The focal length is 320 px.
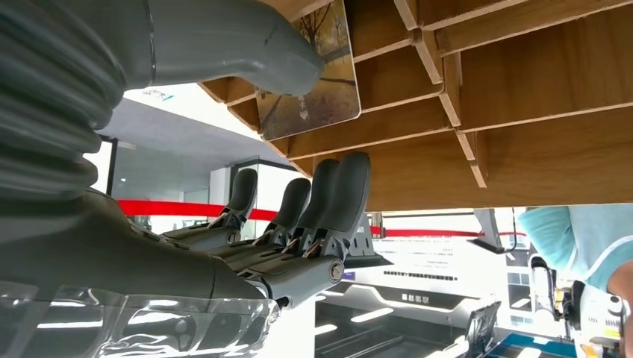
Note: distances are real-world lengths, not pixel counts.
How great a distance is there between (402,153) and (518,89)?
8.3 centimetres

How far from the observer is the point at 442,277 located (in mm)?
5801

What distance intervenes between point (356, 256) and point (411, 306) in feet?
17.139

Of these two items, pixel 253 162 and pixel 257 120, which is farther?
pixel 253 162

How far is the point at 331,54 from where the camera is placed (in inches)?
4.92

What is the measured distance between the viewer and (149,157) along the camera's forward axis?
10.464 feet

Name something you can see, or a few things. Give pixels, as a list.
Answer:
- room key (310, 71)

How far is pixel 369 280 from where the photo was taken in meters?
6.703

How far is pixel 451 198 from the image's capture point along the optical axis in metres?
0.184

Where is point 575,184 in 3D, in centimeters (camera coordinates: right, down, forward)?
(12.4, 0.1, 15.1)

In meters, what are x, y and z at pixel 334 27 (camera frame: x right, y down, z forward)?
(0.007, -0.060, 0.123)

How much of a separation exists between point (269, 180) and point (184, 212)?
7.740 feet

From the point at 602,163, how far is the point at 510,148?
0.124 ft

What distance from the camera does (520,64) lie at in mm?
132

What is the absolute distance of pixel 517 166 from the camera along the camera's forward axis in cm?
16.7

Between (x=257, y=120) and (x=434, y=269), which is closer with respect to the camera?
(x=257, y=120)

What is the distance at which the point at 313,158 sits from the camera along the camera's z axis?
0.211 meters

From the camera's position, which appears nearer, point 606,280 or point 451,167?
point 451,167
